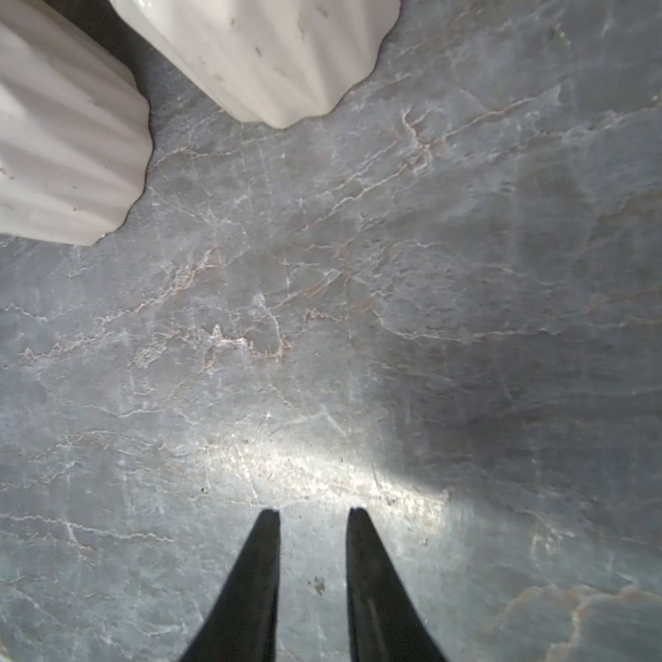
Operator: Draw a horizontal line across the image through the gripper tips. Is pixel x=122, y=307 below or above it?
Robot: Above.
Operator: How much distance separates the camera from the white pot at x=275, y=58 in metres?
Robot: Roughly 0.113 m.
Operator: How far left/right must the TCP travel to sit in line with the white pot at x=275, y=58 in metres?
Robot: Left: 0.011 m.
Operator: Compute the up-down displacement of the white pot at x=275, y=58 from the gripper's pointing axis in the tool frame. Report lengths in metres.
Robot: Up: 0.104 m.
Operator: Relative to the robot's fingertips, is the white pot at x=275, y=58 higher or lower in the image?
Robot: Higher.
